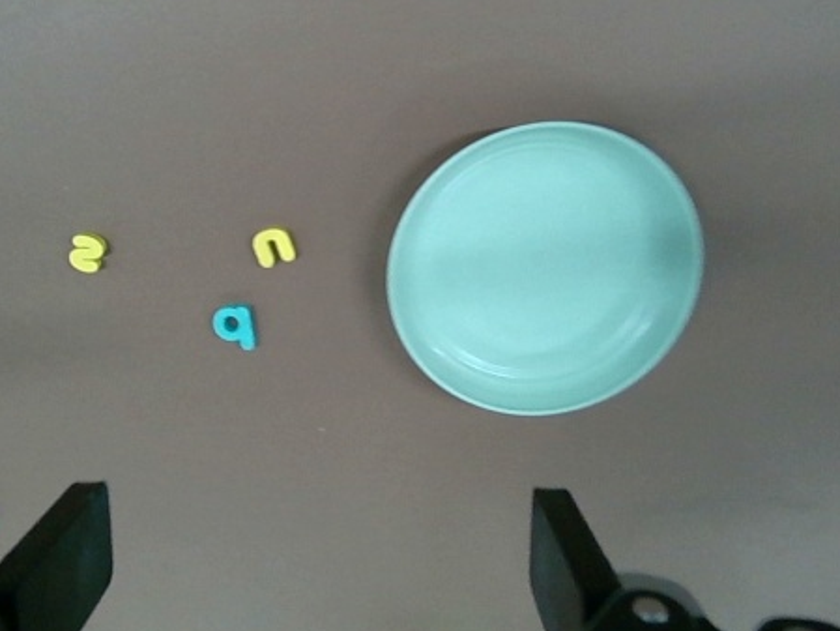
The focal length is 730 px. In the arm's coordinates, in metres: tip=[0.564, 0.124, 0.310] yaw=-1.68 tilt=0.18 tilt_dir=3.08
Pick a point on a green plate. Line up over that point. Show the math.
Green plate: at (545, 266)
Spot straight below the gripper: (347, 193)
Error right in the image ≈ 0.128 m
Error up in the image ≈ -0.051 m
Image right, in the arm's axes = (cos(yaw), sin(yaw)) = (cos(-1.68), sin(-1.68)) = (-0.109, -0.994)
Image up, in the arm's axes = (-sin(yaw), cos(yaw)) = (0.994, -0.109)
Move = error right × image right + error up × image up = 0.128 × (-0.109, -0.994) + (-0.051) × (0.994, -0.109) = (-0.065, -0.122) m
Goal = tip + move = (0.564, 0.124) + (-0.065, -0.122) = (0.499, 0.002) m
Distance to move = √((-0.065)² + (-0.122)²) = 0.138 m
Already lined up (within 0.02 m)? 0.138 ≥ 0.02, so no
